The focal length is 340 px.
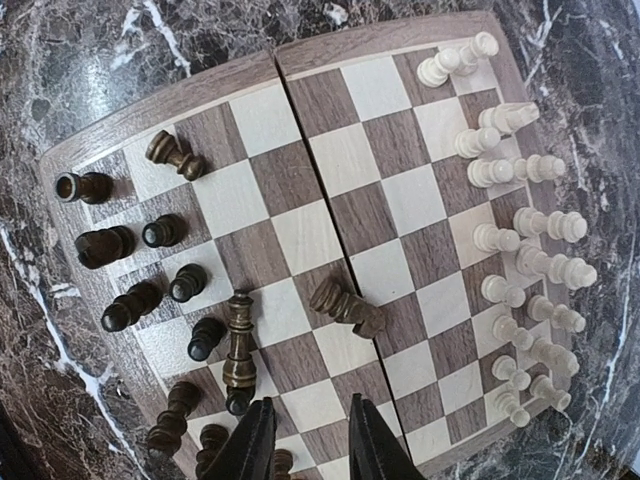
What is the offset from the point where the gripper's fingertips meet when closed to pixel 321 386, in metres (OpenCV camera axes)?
(0.006, 0.028, 0.084)

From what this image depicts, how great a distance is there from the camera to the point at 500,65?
6.56 inches

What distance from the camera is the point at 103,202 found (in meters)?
0.153

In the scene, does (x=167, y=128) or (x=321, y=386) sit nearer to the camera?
(x=167, y=128)

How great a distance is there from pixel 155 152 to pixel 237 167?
1.57 inches

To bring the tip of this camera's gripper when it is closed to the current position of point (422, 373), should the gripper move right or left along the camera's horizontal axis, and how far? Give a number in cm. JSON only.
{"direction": "right", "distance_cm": 6.5}

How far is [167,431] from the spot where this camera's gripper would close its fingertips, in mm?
80

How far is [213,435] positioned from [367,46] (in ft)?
0.755

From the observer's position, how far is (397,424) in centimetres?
18.6

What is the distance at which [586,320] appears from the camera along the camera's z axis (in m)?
0.225

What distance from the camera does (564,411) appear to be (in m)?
0.237

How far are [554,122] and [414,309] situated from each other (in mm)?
179

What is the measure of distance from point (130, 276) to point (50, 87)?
0.141m

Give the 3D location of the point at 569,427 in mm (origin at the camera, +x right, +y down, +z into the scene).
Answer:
(263, 189, 242)

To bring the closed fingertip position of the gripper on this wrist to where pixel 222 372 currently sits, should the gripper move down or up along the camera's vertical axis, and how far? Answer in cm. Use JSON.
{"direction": "down", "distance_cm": 1.9}

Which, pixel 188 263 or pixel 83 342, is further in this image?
pixel 83 342

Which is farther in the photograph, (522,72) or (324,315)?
(522,72)

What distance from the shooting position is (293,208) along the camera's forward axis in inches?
6.46

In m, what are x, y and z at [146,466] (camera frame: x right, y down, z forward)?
(-0.124, 0.171, 0.200)

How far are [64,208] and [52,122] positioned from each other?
0.221 ft

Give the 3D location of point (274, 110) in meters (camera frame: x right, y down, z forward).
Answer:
(-0.017, -0.063, 0.157)

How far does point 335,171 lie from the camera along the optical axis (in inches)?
6.44

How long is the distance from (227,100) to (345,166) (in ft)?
0.219

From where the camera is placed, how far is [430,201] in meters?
0.171

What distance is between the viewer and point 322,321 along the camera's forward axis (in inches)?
6.79
